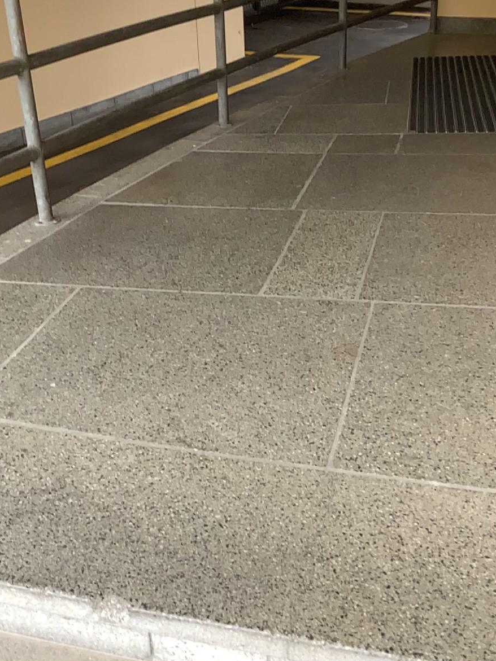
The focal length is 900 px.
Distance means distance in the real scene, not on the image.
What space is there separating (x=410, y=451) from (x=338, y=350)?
0.42 metres

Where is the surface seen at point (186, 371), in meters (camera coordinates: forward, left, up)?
(1.89, 0.13, -0.09)

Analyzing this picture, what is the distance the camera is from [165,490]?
1.50 metres

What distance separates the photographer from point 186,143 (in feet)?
11.6

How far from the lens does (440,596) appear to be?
1.25 m

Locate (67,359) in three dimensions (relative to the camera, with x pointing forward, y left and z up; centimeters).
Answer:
(196, 40, -6)

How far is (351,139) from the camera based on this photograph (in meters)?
3.58

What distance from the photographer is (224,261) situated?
2455 mm

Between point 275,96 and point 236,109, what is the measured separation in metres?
0.37

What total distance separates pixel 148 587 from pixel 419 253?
4.72ft

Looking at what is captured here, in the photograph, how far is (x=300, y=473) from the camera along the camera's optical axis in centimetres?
153

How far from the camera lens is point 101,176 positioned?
10.4 feet

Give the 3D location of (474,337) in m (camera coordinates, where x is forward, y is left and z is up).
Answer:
(1.97, -0.50, -0.02)

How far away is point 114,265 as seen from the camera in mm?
2458

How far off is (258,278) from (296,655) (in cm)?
126

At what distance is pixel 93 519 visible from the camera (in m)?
1.43

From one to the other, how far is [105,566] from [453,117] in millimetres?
3005
